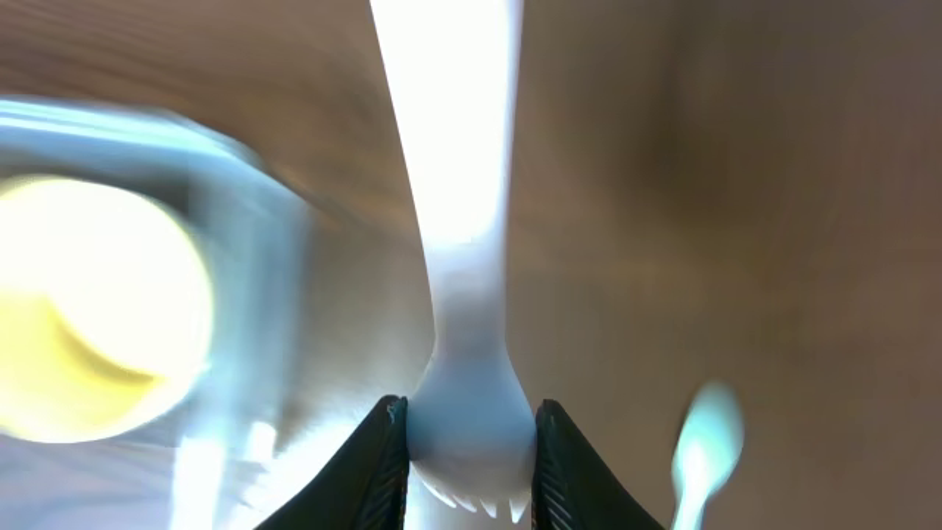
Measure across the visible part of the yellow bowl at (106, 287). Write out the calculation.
True size: about 11.9 cm
Opposite edges: (106, 186), (106, 436)
Apparent size = 436 - 186 = 250 px
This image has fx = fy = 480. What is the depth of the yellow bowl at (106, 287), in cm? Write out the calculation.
Depth = focal length * true size / apparent size = 480 * 11.9 / 250 = 22.8 cm
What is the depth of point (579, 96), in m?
0.282
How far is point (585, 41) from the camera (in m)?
0.283
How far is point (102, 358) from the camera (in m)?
0.254
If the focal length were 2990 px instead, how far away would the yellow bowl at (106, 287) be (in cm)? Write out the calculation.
Depth = focal length * true size / apparent size = 2990 * 11.9 / 250 = 142.3 cm
